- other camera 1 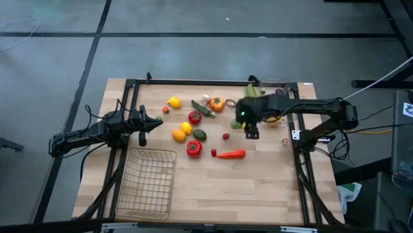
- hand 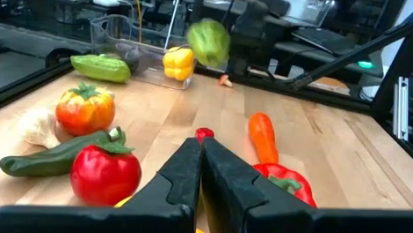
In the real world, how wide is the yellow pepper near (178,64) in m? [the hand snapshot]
0.070 metres
